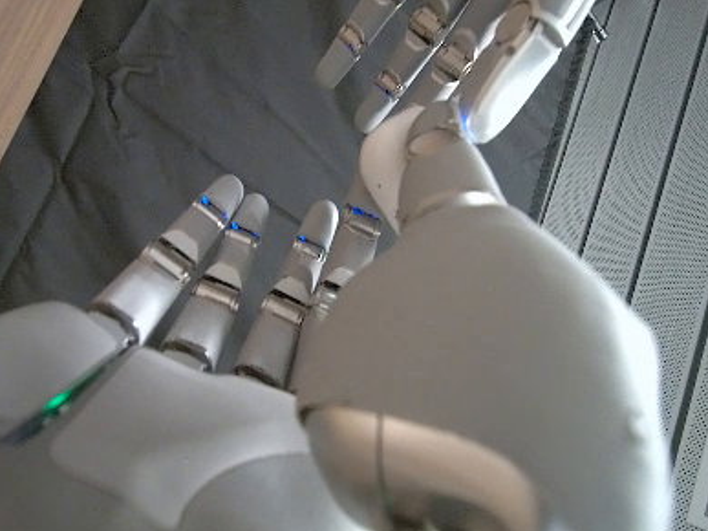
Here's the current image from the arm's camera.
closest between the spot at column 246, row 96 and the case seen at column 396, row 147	the case seen at column 396, row 147
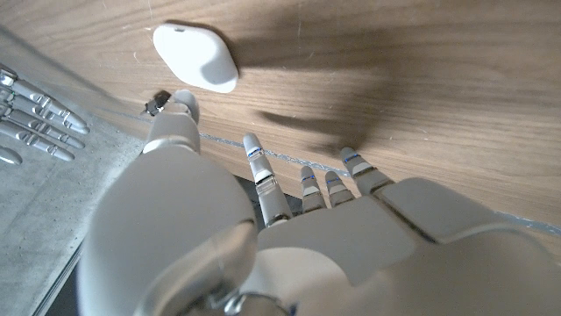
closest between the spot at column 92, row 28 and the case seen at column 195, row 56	the case seen at column 195, row 56
